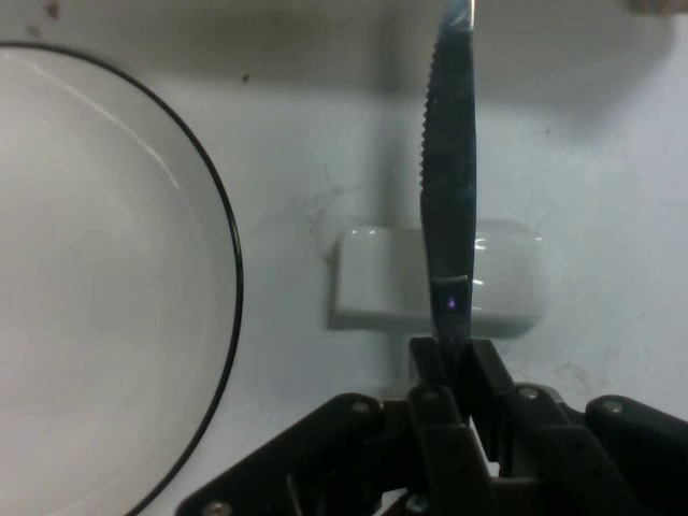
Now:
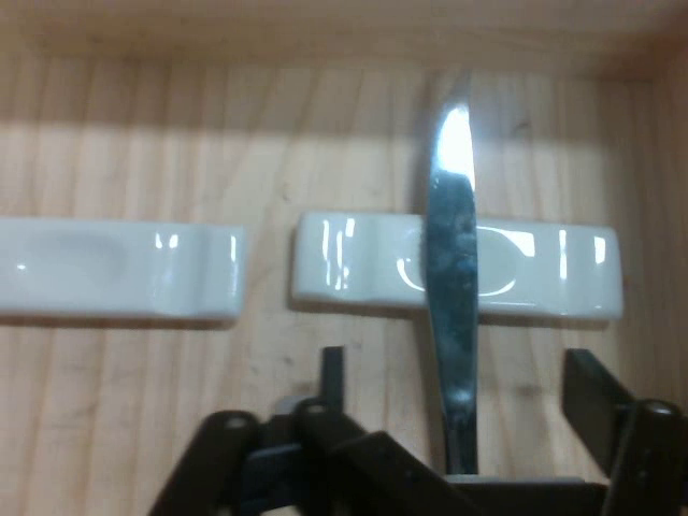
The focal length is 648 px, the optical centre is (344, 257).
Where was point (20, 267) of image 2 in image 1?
out of view
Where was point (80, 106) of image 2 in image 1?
out of view
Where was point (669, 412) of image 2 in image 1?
on the gripper
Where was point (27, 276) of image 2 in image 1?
out of view
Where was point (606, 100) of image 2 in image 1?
out of view
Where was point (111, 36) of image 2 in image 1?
out of view
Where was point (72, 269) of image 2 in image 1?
out of view
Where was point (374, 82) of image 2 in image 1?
out of view
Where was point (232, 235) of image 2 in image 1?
out of view
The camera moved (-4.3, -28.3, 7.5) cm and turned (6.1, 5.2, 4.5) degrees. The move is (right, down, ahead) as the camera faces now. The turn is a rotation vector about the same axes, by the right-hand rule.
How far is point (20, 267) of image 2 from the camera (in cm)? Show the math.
Match in image 1: out of view, so can't triangulate
Depth by eye ~ 21.3 cm
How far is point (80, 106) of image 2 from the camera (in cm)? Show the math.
Match in image 1: out of view, so can't triangulate
Depth by eye ~ 23.9 cm
